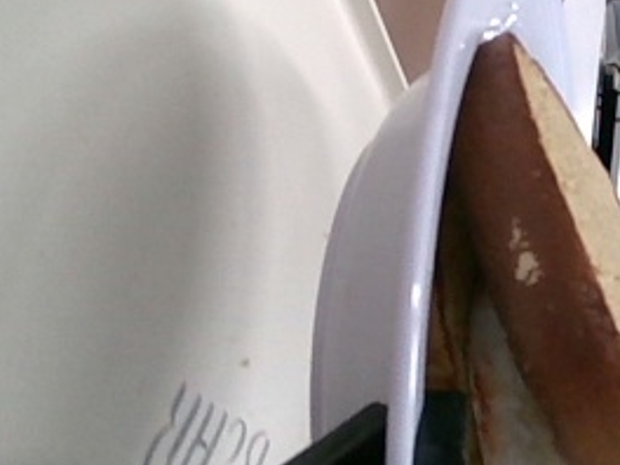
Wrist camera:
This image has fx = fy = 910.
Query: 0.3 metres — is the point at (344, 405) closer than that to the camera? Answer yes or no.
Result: yes
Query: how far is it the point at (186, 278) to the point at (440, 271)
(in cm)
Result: 14.0 centimetres
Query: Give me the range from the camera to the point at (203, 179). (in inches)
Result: 11.7 inches
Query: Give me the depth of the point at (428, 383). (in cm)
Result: 16.6 centimetres
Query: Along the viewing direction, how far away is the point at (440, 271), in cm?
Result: 17.0 centimetres
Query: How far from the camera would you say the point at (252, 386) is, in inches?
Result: 13.6 inches
